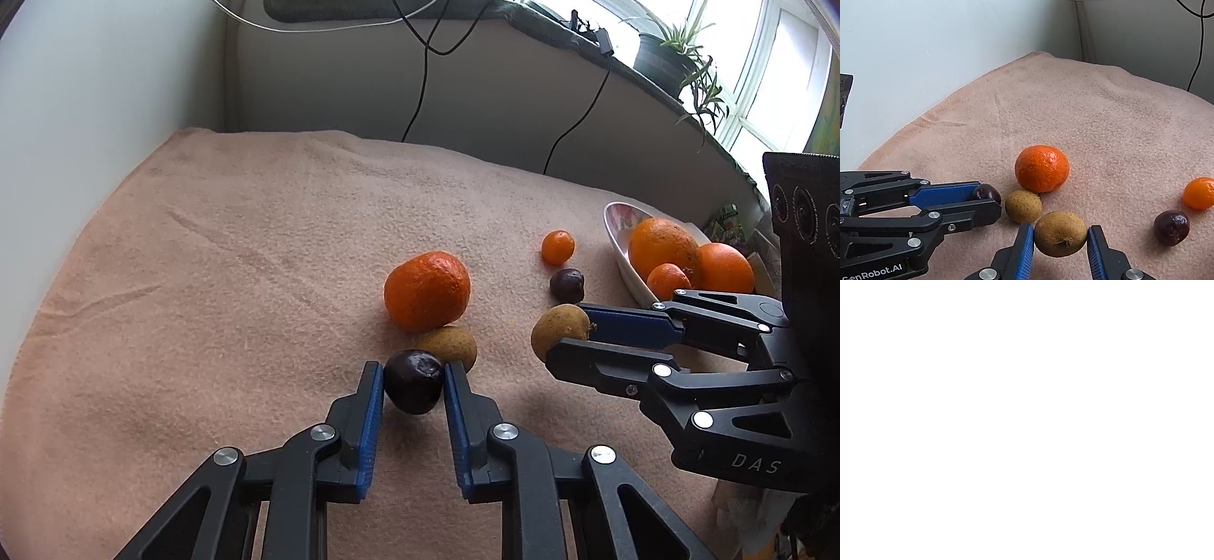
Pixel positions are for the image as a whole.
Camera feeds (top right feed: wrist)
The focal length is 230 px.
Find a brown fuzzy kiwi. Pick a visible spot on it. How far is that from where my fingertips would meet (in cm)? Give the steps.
Where the fingertips would meet: at (1059, 236), depth ≈ 12.9 cm
Brown fuzzy kiwi: at (1062, 232), depth ≈ 11.5 cm
Ahead = object depth - fingertip depth = 11.5 - 12.9 = -1.4 cm
Right of the fingertips ≈ 0.1 cm
Down from the fingertips ≈ -0.6 cm
Total distance = √(ahead² + right² + down²) = √((-1.4)² + 0.1² + (-0.6)²) = 1.5 cm
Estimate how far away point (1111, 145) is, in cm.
19.9
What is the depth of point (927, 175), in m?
0.210
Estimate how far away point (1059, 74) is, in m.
0.304
